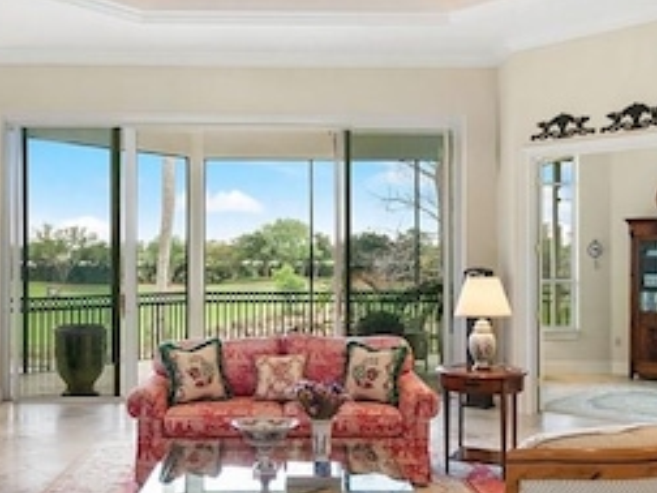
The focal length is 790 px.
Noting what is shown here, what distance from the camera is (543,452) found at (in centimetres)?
178

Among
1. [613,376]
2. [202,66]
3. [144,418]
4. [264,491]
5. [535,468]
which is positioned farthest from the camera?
[613,376]

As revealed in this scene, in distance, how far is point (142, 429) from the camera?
466 cm

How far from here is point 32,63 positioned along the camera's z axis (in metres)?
7.11

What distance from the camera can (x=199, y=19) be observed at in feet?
20.5

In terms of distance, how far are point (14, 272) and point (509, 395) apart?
15.2 feet

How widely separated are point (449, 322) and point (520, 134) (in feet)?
6.09

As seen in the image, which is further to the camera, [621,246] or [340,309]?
[621,246]

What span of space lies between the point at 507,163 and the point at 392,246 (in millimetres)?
1315

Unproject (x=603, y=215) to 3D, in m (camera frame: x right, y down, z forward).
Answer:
(3.31, -0.38, 9.69)

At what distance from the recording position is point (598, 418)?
697 centimetres

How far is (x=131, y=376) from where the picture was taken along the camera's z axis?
24.1 ft

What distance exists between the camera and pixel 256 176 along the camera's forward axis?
7624 mm

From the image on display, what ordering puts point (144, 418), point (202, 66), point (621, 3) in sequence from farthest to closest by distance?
point (202, 66), point (621, 3), point (144, 418)

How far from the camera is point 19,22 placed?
6257 mm

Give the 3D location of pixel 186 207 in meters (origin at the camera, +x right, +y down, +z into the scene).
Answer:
(-1.40, -0.38, 7.66)

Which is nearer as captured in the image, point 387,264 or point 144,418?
point 144,418

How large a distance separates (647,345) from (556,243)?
151 centimetres

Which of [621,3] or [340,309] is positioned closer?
[621,3]

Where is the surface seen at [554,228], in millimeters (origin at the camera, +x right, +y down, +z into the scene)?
(2619, -211, 9340)

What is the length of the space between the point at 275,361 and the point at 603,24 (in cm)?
374

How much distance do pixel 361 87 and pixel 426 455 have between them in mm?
3732

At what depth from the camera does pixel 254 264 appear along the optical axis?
7.66m
